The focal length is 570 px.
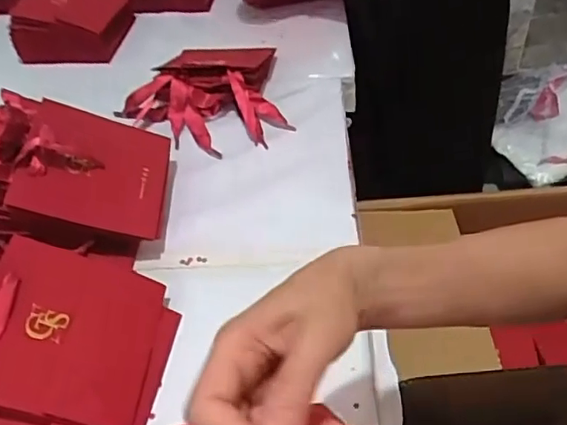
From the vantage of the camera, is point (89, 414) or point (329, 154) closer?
point (89, 414)

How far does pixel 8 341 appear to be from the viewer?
0.450m

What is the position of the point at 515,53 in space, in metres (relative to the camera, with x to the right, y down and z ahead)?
(0.824, -0.566, 2.006)

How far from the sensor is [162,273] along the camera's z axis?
591mm

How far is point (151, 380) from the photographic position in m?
0.494

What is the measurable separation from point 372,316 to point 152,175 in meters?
0.347

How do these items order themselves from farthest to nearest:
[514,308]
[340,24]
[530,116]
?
[530,116]
[340,24]
[514,308]

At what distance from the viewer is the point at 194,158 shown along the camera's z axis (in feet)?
2.295

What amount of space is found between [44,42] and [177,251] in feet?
1.530

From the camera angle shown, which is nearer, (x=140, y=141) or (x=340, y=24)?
(x=140, y=141)

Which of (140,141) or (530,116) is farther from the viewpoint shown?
(530,116)

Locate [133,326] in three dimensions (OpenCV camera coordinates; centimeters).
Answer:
(-13.3, 10.1, 51.4)

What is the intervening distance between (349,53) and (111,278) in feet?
1.644

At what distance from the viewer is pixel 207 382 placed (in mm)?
272

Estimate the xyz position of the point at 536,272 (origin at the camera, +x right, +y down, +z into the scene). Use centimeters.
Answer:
(17.2, 4.1, 38.6)

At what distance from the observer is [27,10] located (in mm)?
961

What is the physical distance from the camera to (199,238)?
0.601 m

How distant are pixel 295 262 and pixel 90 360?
0.699 ft

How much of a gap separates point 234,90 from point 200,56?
0.189m

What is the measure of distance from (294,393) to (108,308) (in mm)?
287

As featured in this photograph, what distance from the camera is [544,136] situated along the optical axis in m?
1.153

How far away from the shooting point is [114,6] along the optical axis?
3.193 feet

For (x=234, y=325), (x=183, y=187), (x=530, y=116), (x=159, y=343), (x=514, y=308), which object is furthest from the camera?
(x=530, y=116)
